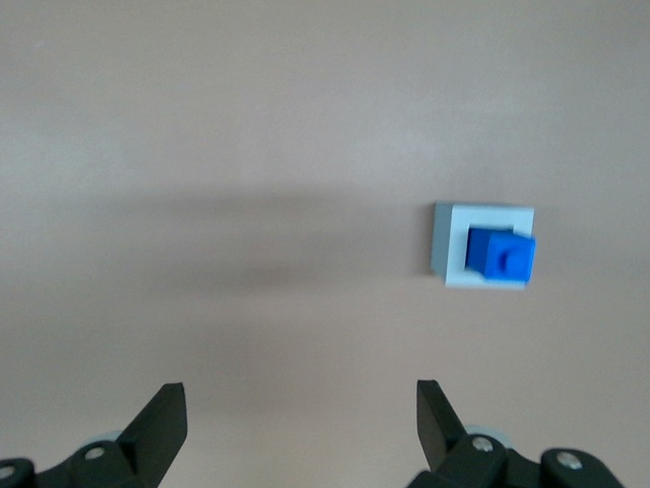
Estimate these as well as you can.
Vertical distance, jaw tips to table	37.6 cm
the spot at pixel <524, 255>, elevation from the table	14.2 cm
